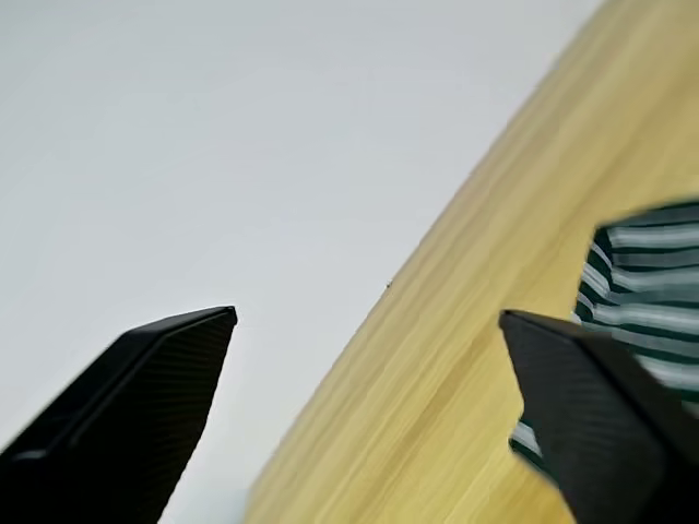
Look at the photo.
Pixel (418, 313) or pixel (483, 278), farther from camera?
(1) pixel (483, 278)
(2) pixel (418, 313)
2
distance from camera to the striped shirt at (644, 273)?
(1) 25.3cm
(2) 12.5cm
(3) 6.1cm
(4) 3.0cm
1
If I'm looking through this camera, how far away is pixel (616, 313)?
(1) 17.0cm
(2) 25.4cm
2
